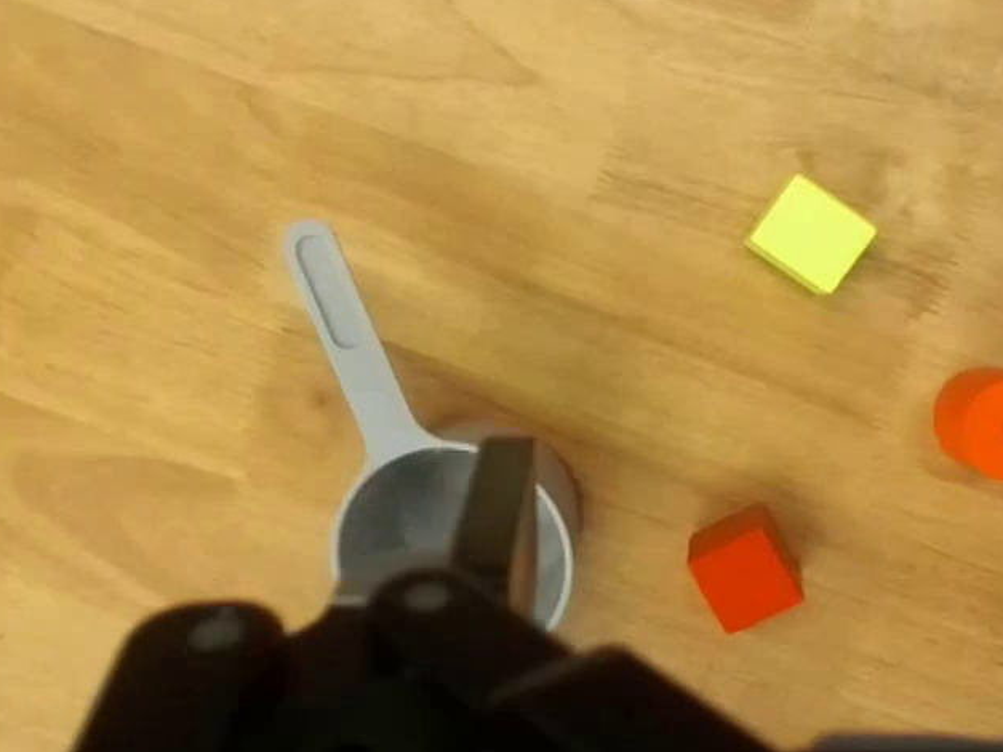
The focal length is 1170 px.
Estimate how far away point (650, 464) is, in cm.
45.4
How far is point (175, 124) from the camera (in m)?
0.45
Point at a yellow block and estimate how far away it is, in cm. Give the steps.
Position in the image: (810, 236)
Endpoints: (769, 206), (851, 264)
Size in the image = sqrt((851 - 769)**2 + (264 - 206)**2) = 100 px
Physical size ~ 3.5 cm
Distance = focal length * physical size / size in the image = 1170 * 3.5 / 100 = 41.0 cm
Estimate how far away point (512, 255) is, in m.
0.45
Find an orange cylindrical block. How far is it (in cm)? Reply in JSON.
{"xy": [1002, 412], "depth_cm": 39.4}
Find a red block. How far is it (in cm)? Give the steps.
Position in the image: (739, 559)
Endpoints: (721, 521), (766, 617)
Size in the image = sqrt((766 - 721)**2 + (617 - 521)**2) = 106 px
Physical size ~ 3.8 cm
Distance = focal length * physical size / size in the image = 1170 * 3.8 / 106 = 41.9 cm
